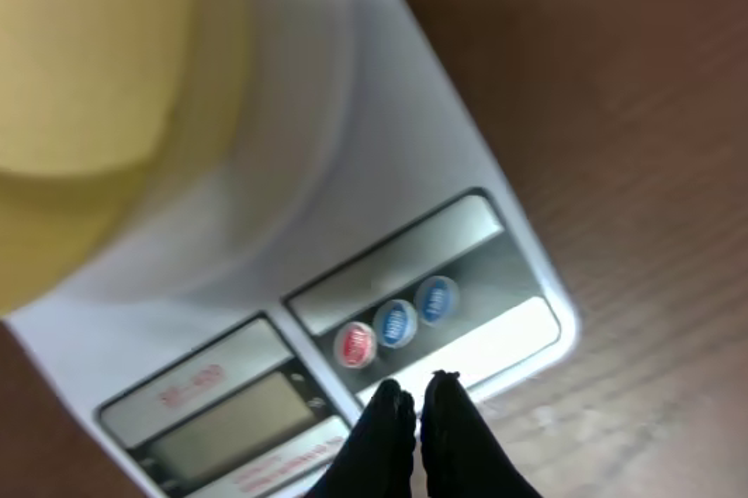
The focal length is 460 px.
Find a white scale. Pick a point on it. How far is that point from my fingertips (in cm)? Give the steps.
Where the fingertips would meet: pixel (415, 406), depth ≈ 9.5 cm
White scale: pixel (430, 159), depth ≈ 12.5 cm
Ahead = object depth - fingertip depth = 12.5 - 9.5 = 3.0 cm
Right of the fingertips ≈ 0.4 cm
Down from the fingertips ≈ -5.7 cm
Total distance = √(ahead² + right² + down²) = √(3.0² + 0.4² + (-5.7)²) = 6.5 cm
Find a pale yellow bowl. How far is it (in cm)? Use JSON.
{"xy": [63, 118], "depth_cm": 10.1}
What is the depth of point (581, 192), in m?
0.146
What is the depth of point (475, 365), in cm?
13.9
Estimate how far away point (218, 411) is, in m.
0.141
